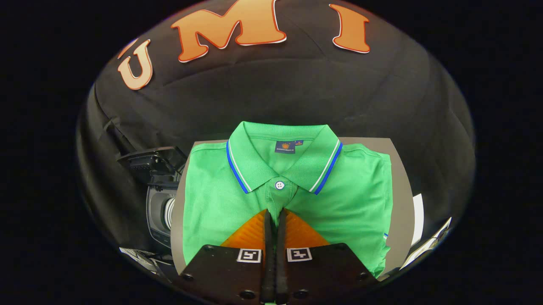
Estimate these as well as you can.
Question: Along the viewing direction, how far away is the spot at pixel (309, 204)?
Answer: Approx. 14.7 centimetres

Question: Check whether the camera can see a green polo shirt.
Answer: Yes

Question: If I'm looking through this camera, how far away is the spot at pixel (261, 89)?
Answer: Approx. 41.6 centimetres

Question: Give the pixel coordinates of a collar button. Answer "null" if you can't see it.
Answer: (279, 185)

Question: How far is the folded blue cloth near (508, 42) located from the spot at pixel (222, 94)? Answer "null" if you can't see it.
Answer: null

